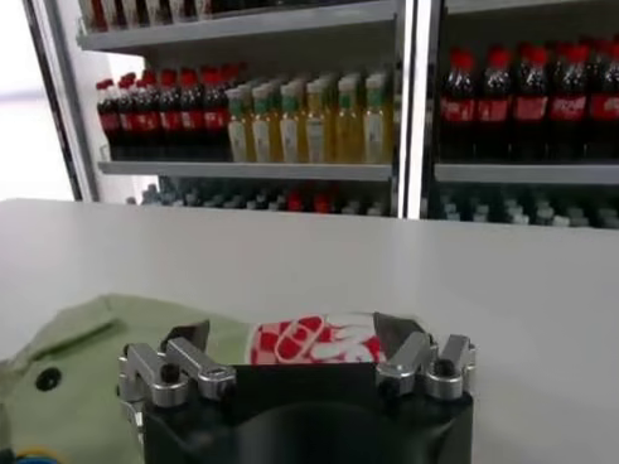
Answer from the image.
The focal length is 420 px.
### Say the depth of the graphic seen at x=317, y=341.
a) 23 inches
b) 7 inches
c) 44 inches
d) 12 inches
d)

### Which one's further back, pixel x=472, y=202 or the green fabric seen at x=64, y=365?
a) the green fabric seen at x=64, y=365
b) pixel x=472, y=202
b)

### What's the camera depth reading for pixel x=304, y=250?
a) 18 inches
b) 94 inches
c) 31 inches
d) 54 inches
a)

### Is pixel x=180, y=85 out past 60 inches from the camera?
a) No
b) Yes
a)

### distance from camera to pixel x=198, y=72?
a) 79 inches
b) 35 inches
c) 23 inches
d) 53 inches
d)

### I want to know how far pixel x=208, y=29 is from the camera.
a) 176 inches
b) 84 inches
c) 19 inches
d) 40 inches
d)

